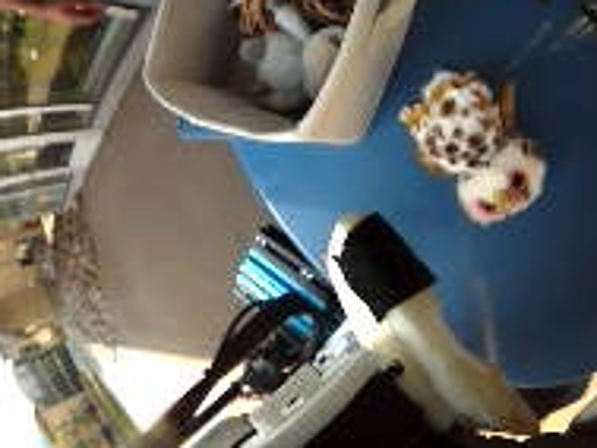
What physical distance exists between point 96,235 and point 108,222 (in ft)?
2.765

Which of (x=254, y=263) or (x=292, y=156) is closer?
(x=292, y=156)

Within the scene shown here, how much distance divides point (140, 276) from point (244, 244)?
70.39 inches

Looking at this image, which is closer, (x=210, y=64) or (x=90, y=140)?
(x=210, y=64)

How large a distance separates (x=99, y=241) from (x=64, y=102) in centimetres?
232.7

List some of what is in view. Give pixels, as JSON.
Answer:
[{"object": "white plush toy", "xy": [276, 61]}]

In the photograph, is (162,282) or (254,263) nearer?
(254,263)

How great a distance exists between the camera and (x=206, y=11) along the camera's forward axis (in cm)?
23.9

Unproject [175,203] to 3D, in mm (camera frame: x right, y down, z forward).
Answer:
(-941, -168, 1688)

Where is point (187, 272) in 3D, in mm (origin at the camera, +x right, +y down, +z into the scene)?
(-902, 416, 1823)

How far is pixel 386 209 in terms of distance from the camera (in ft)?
0.999

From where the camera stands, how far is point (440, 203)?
0.273 metres

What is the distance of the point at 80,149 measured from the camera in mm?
2009

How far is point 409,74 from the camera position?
0.247 m

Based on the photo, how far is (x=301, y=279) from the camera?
1.445 ft

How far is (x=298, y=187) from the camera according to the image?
1.161 ft

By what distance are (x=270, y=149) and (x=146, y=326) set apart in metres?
3.363

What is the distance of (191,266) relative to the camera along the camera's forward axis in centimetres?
178.0
